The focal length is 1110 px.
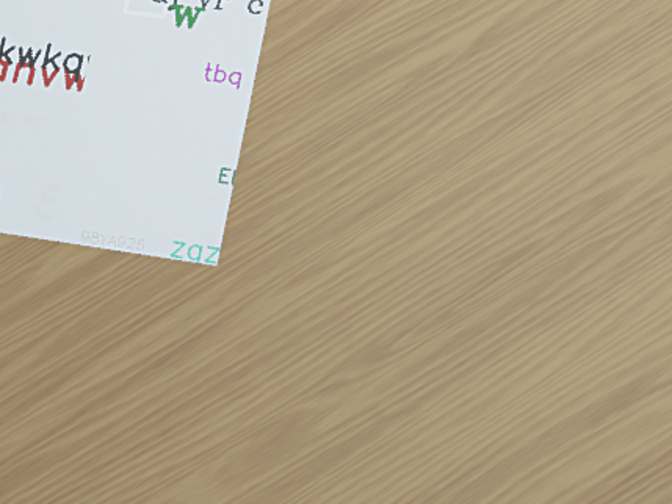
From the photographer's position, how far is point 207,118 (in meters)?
0.465

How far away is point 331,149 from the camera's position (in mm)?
457

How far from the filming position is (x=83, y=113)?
471 mm

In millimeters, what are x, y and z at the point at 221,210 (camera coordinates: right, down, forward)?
(-47, -17, 455)

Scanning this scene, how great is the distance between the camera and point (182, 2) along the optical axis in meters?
0.479

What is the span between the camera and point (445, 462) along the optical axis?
423 mm

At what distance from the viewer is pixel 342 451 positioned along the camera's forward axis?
1.403 feet

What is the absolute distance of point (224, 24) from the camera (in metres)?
0.475

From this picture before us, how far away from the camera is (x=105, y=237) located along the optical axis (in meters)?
0.457

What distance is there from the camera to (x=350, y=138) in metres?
0.457
